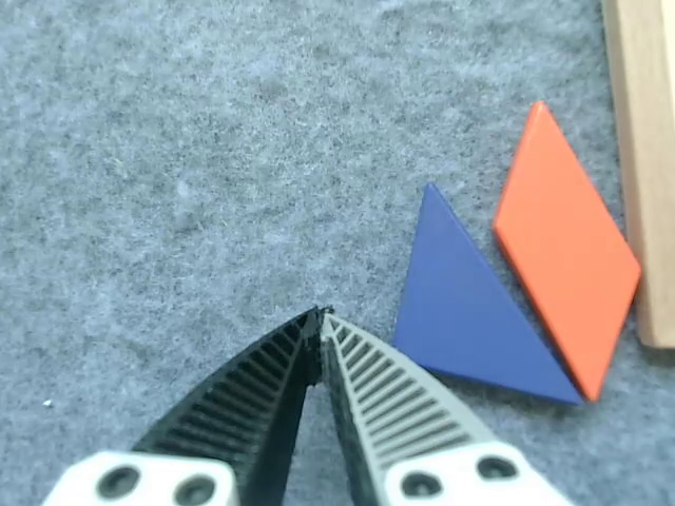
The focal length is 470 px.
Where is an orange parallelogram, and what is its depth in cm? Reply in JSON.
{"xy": [575, 264], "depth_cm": 11.4}
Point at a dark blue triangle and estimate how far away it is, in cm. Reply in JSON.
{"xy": [460, 324], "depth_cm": 11.7}
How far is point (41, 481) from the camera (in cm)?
14.1
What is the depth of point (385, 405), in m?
0.090
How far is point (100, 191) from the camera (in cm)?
14.3
